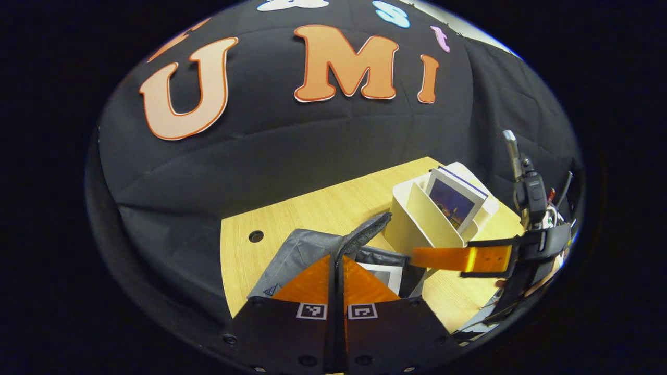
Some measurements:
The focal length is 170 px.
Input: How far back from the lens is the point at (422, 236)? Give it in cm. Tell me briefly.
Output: I'd say 31.2 cm.
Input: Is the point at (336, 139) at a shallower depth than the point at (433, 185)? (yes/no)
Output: no
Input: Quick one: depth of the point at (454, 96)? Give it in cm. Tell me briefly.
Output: Its depth is about 61.4 cm.
